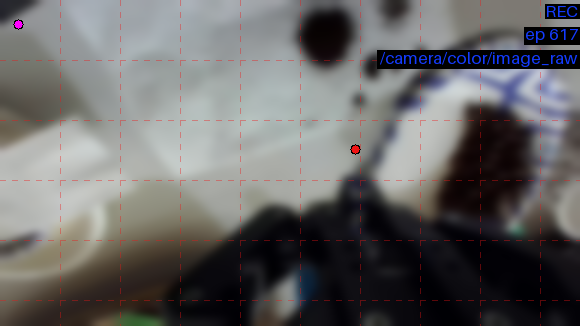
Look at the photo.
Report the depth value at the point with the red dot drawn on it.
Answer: 33.5 cm
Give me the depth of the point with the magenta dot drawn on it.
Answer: 25.9 cm
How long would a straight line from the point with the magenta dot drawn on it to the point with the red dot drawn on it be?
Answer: 30.2 cm
